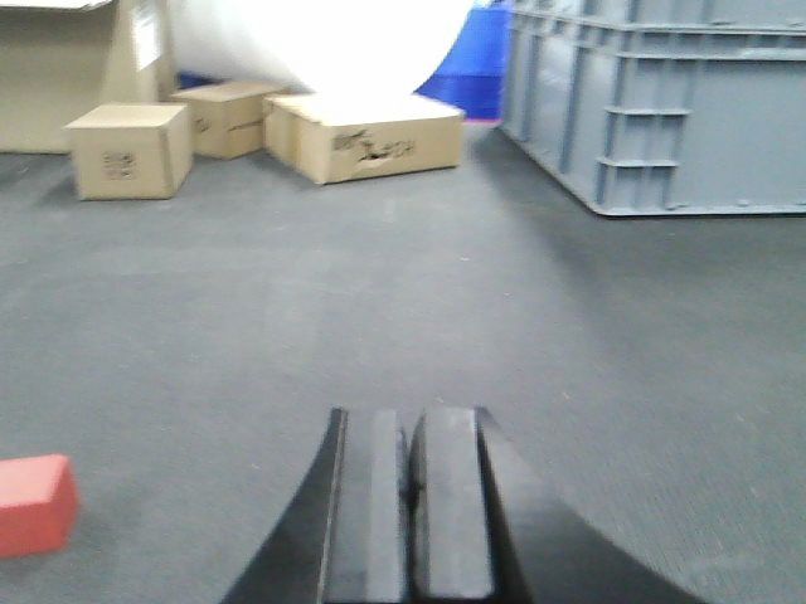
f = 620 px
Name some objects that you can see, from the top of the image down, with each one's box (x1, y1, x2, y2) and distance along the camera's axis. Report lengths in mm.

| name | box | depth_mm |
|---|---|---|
| brown cardboard box | [0, 0, 175, 152] | 953 |
| white cylindrical object | [171, 0, 474, 96] | 1099 |
| blue plastic bin | [417, 3, 510, 120] | 1530 |
| gray plastic crate | [501, 14, 806, 215] | 727 |
| brown cardboard box | [171, 81, 287, 159] | 990 |
| brown cardboard box | [266, 94, 463, 184] | 876 |
| brown cardboard box | [65, 104, 193, 199] | 789 |
| red box | [0, 454, 79, 557] | 308 |

